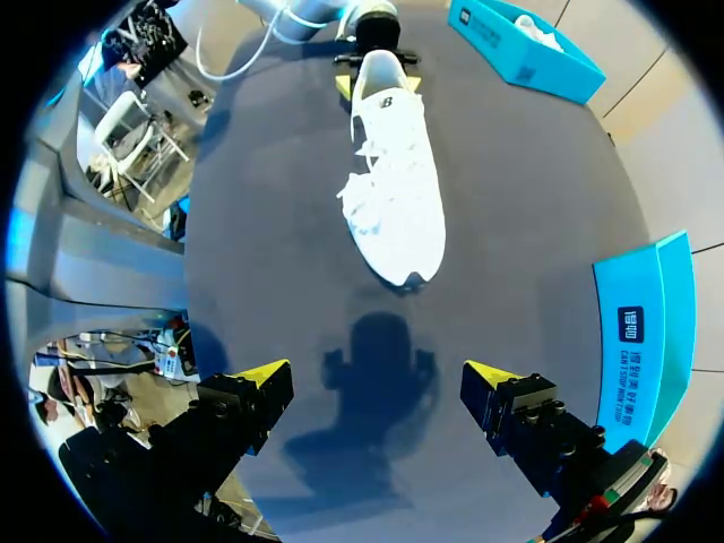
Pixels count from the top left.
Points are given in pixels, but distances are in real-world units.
distance from the spot at pixel x=460, y=169 to the spot at pixel x=194, y=232 is roughly 16.3 inches
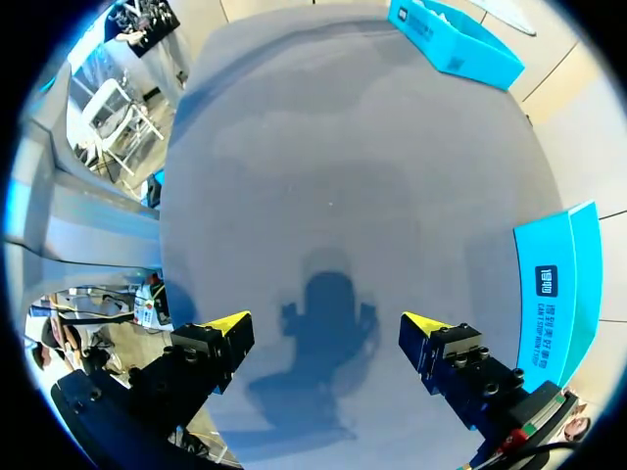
distance from the spot at pixel x=170, y=291 to the spot at pixel x=489, y=217 is roughly 22.3 inches
